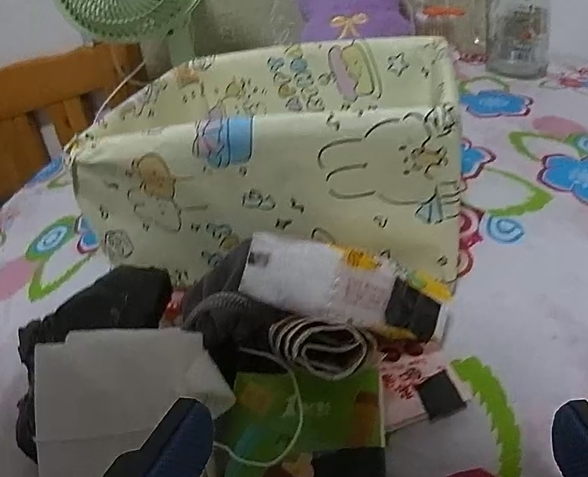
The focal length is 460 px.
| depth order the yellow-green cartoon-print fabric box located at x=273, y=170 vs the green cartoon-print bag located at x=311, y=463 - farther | the yellow-green cartoon-print fabric box |
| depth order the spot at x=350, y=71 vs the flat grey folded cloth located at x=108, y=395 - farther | the spot at x=350, y=71 |
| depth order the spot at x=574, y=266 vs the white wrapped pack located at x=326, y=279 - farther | the spot at x=574, y=266 |
